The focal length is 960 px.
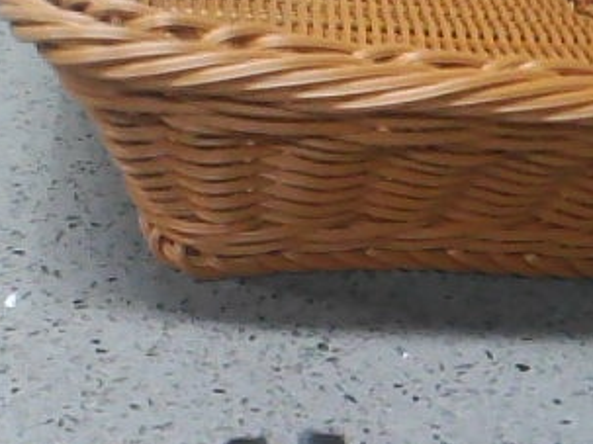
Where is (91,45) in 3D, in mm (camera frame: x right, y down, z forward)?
(-35, -30, 165)

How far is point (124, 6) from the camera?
0.168 metres

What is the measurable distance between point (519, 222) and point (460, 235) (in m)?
0.013

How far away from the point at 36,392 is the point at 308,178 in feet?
0.223

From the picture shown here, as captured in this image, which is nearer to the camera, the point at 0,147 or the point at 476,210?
the point at 476,210

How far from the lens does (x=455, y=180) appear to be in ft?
0.663

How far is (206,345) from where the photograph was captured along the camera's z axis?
7.88 inches

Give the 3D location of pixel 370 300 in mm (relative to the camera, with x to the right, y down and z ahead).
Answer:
(17, 18, 222)

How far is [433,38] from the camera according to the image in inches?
13.25

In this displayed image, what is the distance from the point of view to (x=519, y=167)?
19.8cm

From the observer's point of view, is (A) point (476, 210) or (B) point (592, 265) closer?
(A) point (476, 210)

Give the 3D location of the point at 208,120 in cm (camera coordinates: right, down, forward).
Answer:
(-1.6, -1.9, 17.8)

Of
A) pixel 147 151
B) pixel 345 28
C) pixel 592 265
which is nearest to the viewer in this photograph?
pixel 147 151

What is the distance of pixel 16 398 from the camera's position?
0.179m

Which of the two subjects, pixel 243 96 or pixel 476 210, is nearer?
pixel 243 96

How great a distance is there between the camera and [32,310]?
202mm

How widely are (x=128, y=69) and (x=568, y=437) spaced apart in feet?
0.365

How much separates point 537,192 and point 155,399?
0.300 ft

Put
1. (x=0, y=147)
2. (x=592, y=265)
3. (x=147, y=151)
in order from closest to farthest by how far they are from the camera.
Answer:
(x=147, y=151) < (x=592, y=265) < (x=0, y=147)

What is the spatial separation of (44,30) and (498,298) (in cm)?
12.1

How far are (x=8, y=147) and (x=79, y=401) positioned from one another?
9.9 centimetres

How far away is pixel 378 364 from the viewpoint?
0.664 ft

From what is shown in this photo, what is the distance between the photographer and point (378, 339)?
0.210 metres
